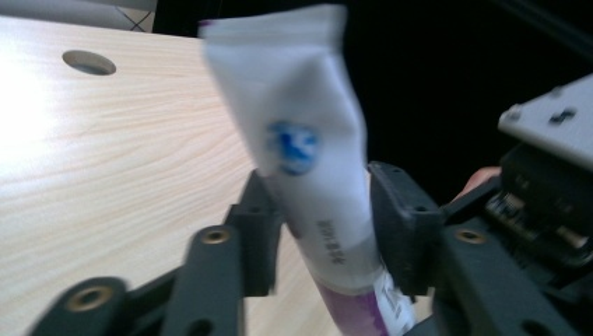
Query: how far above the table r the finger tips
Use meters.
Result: Approx. 0.140 m
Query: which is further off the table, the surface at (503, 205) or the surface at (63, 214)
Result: The surface at (503, 205)
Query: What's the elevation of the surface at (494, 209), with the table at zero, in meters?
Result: Approx. 0.149 m
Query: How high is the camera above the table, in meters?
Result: Approx. 0.200 m
